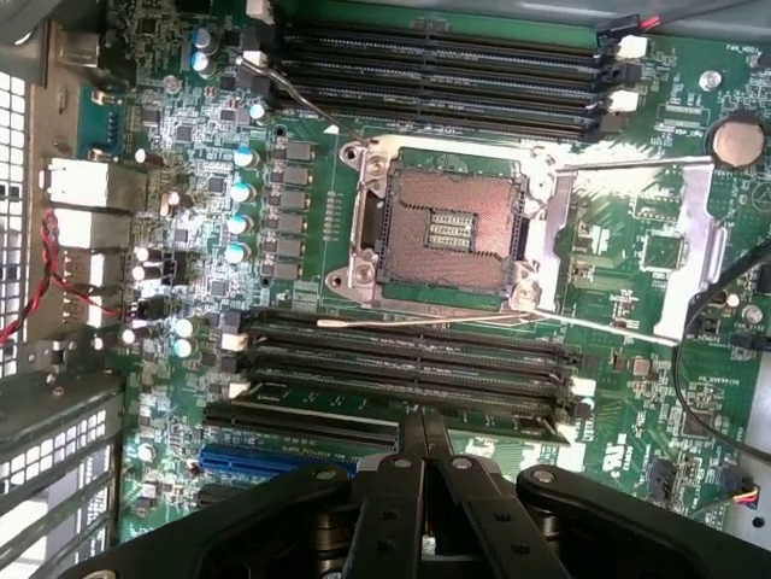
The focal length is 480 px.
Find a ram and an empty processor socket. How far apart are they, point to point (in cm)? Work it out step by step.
Ram: at (396, 402), depth ≈ 21.2 cm
Empty processor socket: at (440, 229), depth ≈ 20.7 cm
Difference in the image plane ≈ 7.9 cm
Depth difference = 21.2 - 20.7 = 0.5 cm
Total distance = sqrt(difference in the image plane^2 + depth difference^2) = sqrt(7.9^2 + 0.5^2) = 7.9 cm
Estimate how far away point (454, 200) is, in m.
0.205
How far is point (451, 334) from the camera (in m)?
0.210
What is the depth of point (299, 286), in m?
0.214
